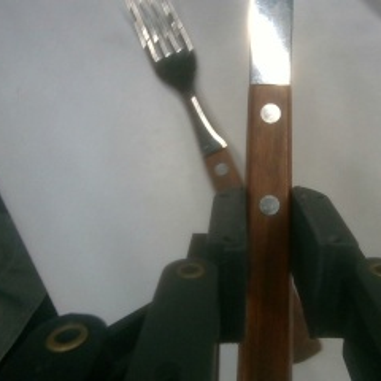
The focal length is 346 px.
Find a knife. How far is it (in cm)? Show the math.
Location: (267, 149)
Edge pixels: (246, 190), (289, 190)
Span in pixels = 289 - 246 = 43 px
Physical span ~ 1.1 cm
Depth = focal length * physical span / span in pixels = 346 * 1.1 / 43 = 8.9 cm
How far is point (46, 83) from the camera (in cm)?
19.6
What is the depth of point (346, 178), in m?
0.16
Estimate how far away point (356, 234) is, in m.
0.15
